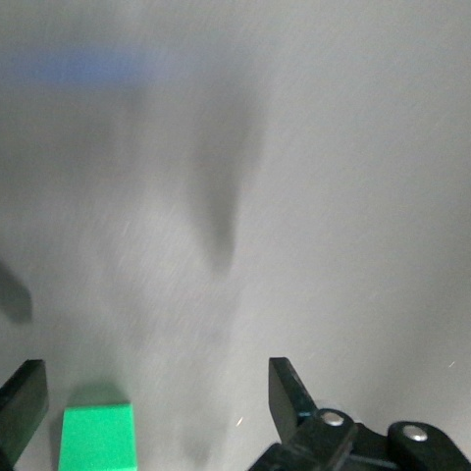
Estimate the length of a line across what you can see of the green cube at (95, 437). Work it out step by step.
True size ≈ 3.3 cm
Endpoints: (62, 437), (134, 437)
Apparent size = 134 − 62 = 72 px
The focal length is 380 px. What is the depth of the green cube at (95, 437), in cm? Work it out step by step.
Depth = focal length × true size ÷ apparent size = 380 × 3.3 ÷ 72 = 17.4 cm
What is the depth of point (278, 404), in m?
0.134
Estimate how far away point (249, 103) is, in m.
0.132
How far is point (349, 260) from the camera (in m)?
0.182
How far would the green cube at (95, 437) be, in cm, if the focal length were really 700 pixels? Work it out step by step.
Depth = focal length × true size ÷ apparent size = 700 × 3.3 ÷ 72 = 32.1 cm
